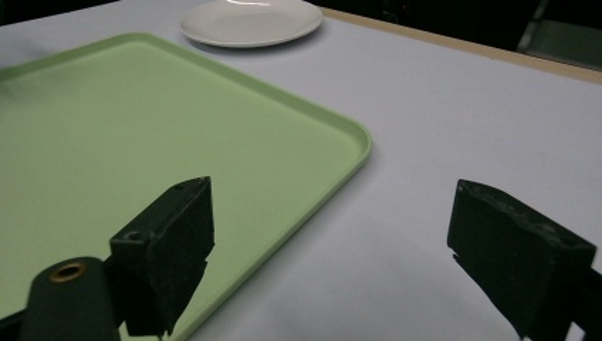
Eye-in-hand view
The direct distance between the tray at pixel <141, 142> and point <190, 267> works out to 22 centimeters.
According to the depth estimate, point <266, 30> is 43 centimeters from the camera.
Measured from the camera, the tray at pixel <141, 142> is 26 centimeters away.
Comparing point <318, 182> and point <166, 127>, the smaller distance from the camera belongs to point <318, 182>.
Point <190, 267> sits 8 centimeters from the camera.
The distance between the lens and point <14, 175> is 24 centimeters.
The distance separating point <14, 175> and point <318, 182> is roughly 24 centimeters.
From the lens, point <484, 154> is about 25 centimeters away.
